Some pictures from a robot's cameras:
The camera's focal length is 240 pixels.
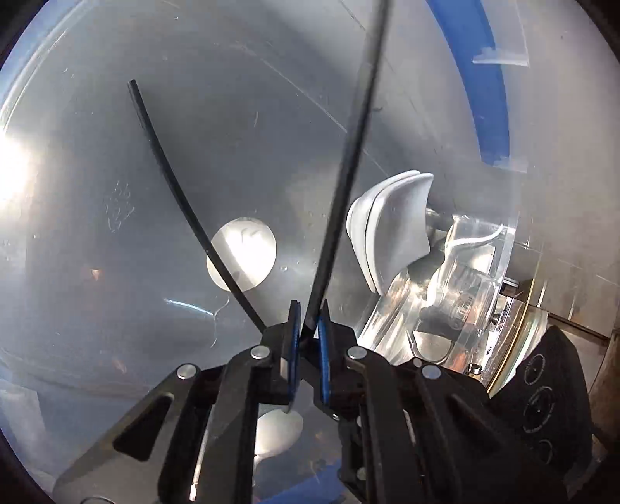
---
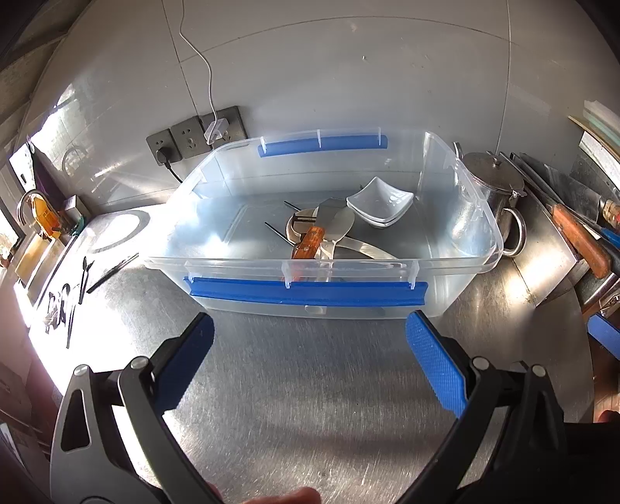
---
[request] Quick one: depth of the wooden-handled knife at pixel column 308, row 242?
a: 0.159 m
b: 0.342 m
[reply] b
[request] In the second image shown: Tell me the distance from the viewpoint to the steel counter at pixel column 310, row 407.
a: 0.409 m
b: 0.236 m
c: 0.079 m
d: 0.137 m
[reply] b
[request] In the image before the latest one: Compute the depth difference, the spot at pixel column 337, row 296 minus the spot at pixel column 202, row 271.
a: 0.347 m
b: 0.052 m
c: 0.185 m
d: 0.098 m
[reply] d
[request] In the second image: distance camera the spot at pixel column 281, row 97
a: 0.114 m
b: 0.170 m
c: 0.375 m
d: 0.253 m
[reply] c
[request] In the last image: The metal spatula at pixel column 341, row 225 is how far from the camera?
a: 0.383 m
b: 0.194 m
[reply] a
